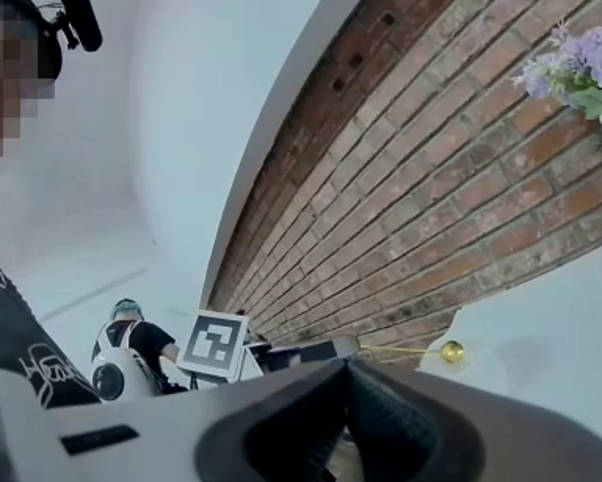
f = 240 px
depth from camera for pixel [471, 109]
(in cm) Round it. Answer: About 34 centimeters.
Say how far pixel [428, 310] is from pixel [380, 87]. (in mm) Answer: About 574 millimeters.
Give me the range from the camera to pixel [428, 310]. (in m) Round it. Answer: About 0.56 meters.
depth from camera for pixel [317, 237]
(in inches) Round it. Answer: About 31 inches.
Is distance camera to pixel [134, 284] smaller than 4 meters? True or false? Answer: True.
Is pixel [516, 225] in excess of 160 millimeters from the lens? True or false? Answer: True.
